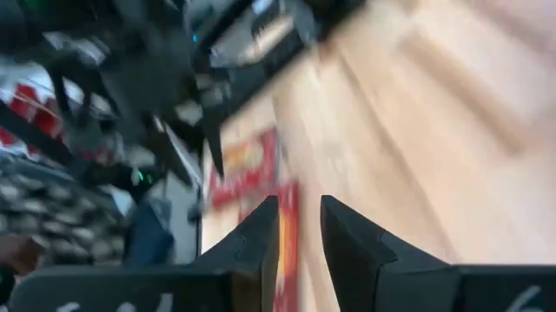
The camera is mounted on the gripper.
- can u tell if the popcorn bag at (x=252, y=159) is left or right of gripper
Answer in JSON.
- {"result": "left"}
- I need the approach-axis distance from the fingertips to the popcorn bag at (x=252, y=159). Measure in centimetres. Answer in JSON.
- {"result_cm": 33.9}
